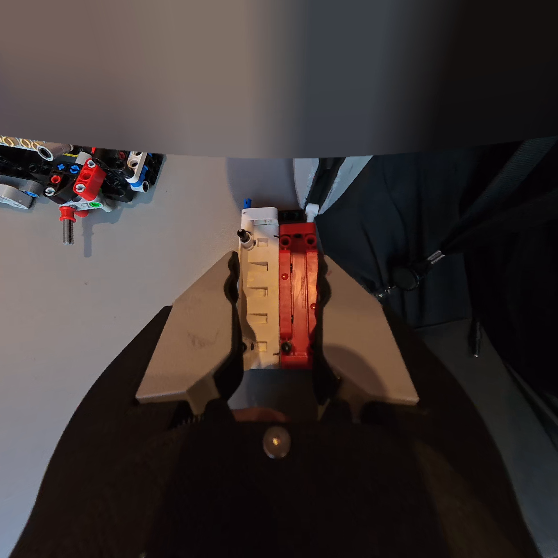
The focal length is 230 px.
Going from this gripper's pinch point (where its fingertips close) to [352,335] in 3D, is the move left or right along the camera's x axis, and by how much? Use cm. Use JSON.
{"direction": "right", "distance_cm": 2.5}

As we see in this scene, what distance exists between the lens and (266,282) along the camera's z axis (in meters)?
0.143

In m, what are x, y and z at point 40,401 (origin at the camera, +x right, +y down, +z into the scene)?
(-0.134, 0.069, 0.132)

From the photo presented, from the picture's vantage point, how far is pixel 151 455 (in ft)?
0.157

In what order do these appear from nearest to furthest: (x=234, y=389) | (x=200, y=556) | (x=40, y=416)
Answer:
1. (x=200, y=556)
2. (x=234, y=389)
3. (x=40, y=416)

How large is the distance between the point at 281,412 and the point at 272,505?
4.01 inches

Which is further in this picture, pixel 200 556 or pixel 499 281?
pixel 499 281

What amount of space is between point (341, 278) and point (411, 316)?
0.191m

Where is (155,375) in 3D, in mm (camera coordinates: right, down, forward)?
(-36, 28, 67)

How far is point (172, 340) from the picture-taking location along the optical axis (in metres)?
0.078

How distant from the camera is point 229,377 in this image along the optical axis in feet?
0.235

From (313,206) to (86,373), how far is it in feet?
0.553

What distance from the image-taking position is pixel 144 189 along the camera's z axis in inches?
6.12

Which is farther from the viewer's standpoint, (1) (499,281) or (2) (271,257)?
(1) (499,281)

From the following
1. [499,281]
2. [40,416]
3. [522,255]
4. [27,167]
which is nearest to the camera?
[40,416]

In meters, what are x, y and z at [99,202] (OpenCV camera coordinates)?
(-0.111, -0.047, 0.145)

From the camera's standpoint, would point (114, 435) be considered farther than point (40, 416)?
No

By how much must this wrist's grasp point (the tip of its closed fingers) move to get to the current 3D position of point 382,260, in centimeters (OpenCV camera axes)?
(10.4, -0.3, 8.1)

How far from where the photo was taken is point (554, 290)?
163 mm

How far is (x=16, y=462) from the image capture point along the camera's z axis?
125mm

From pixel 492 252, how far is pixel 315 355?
220 mm

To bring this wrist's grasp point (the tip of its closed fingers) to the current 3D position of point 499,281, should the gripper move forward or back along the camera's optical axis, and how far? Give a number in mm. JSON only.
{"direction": "forward", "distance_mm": 52}

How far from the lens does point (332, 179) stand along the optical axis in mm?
143

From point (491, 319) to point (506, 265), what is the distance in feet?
0.195

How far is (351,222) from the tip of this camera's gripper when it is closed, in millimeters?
93

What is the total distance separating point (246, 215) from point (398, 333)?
10.7cm

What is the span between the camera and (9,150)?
0.483 feet
